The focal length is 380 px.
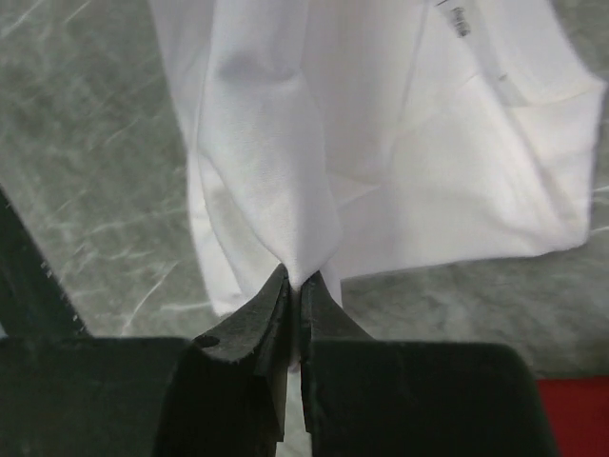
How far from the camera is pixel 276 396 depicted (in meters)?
0.07

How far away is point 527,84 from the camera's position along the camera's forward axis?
0.627 ft

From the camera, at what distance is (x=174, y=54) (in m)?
0.27

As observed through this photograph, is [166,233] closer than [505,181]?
No

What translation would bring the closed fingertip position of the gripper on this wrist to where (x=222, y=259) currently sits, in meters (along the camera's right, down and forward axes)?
(-0.062, 0.006, 0.130)

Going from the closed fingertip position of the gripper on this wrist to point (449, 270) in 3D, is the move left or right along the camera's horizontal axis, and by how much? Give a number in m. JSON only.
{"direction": "right", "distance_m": 0.087}

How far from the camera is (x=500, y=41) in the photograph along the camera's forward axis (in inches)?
7.58

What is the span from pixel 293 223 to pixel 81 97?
291 mm

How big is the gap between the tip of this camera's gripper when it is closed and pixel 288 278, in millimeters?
26

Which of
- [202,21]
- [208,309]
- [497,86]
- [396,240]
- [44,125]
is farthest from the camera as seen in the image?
[44,125]

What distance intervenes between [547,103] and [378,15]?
0.340 ft

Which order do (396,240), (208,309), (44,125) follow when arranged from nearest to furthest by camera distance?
(396,240), (208,309), (44,125)

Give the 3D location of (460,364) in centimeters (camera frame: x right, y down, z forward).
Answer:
(1.3, 1.2, 3.2)

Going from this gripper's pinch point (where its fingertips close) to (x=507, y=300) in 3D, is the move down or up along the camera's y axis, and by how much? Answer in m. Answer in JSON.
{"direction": "down", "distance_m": 0.024}

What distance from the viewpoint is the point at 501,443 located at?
28mm

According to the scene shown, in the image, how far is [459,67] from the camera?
0.20 metres

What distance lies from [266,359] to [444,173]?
18.2cm

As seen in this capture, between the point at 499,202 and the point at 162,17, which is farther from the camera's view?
the point at 162,17

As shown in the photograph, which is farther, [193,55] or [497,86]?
[193,55]

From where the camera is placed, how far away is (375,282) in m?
0.24

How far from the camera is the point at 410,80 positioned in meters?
0.21

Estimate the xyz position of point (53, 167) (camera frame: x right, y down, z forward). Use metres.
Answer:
(-0.241, -0.056, 0.346)

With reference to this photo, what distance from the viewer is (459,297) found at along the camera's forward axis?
0.22m

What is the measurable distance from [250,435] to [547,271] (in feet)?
0.65

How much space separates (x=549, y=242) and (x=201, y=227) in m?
0.23

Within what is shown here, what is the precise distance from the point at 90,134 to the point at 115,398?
35.0 cm

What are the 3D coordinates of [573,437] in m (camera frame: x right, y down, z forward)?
(0.130, 0.105, 0.185)
